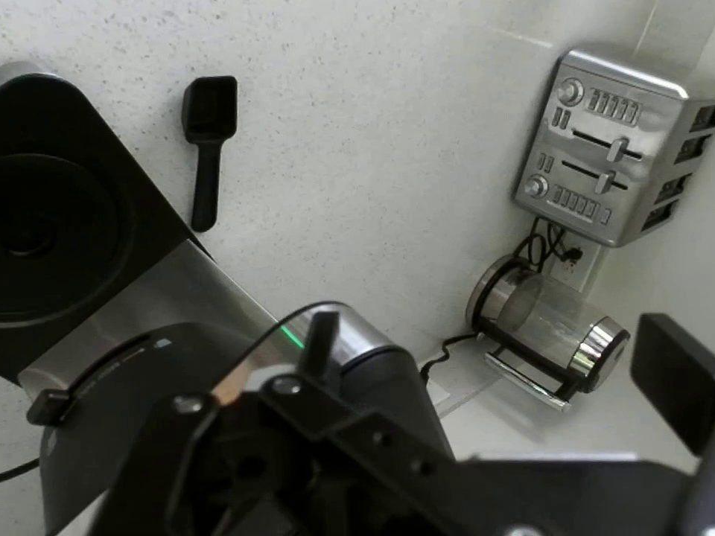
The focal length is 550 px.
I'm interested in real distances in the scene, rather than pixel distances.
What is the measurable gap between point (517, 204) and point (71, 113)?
684 mm

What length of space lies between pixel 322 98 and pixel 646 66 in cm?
50.7

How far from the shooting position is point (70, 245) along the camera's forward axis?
39.2 centimetres

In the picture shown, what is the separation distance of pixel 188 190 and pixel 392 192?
27.1cm

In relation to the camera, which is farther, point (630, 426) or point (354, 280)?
point (630, 426)

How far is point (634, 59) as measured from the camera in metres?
0.787

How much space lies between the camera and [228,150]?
18.83 inches

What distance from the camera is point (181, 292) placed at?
0.425 m

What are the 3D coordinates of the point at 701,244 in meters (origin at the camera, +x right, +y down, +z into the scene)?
(0.626, -0.043, 0.966)

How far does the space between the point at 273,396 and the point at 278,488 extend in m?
0.021

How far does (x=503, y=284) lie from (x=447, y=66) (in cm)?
48.1

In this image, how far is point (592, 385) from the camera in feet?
2.955

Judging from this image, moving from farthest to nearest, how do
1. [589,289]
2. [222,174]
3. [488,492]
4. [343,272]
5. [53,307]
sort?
[589,289], [343,272], [222,174], [53,307], [488,492]

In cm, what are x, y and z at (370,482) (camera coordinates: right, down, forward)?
(0.2, 3.4, 8.5)

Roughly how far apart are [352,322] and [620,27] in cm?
88.1

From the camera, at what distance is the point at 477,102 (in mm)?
691

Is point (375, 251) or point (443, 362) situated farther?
point (443, 362)

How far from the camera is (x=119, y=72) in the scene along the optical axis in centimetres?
38.7

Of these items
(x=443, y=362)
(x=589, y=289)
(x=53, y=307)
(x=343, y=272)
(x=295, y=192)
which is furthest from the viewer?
(x=589, y=289)

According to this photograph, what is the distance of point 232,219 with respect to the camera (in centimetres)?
52.0

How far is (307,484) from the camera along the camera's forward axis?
109mm

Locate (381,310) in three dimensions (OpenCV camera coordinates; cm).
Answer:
(3.5, 6.1, 78.9)

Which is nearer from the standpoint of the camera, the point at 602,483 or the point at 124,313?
the point at 602,483
